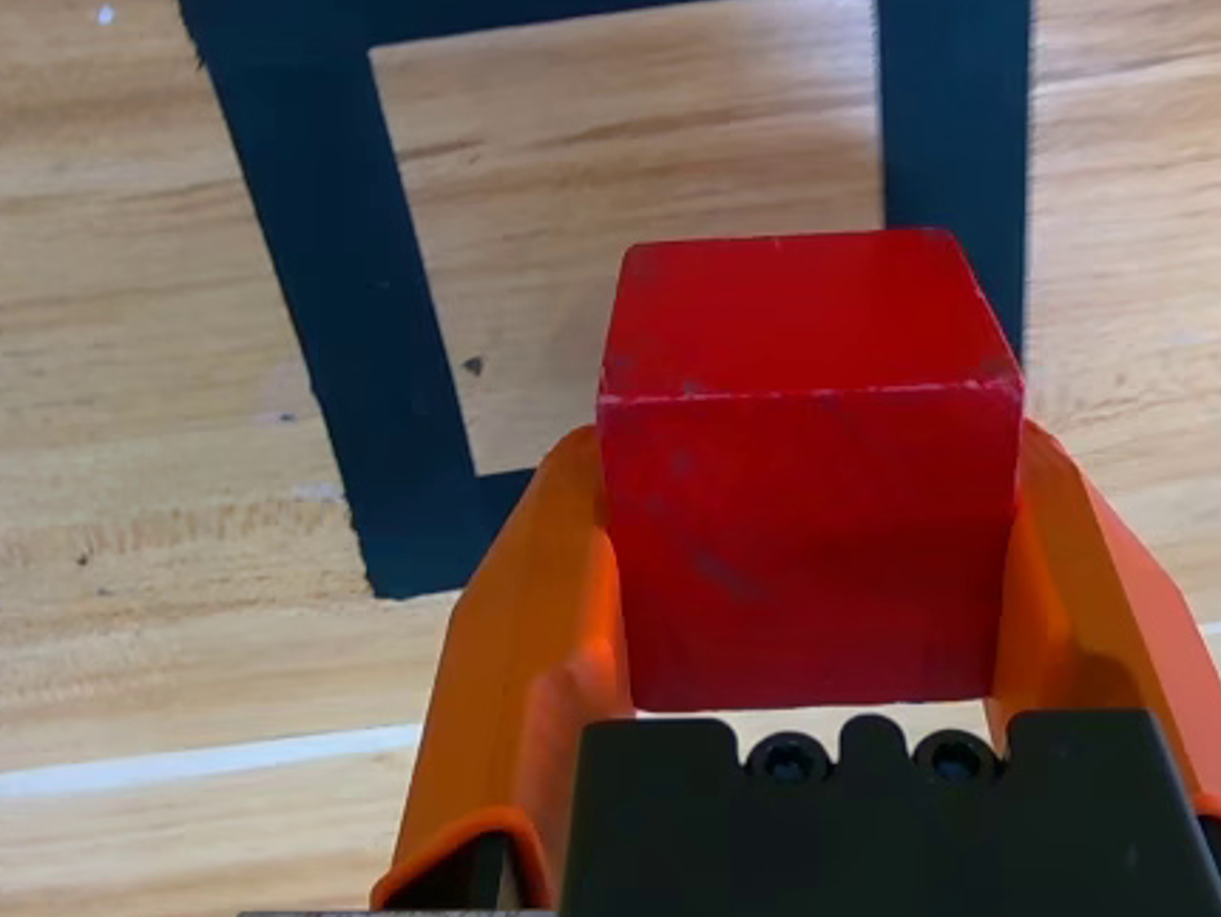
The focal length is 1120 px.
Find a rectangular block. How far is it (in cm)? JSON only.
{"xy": [807, 396], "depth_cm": 10.2}
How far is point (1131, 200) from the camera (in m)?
0.152
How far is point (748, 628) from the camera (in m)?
0.116
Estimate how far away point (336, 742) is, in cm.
18.9
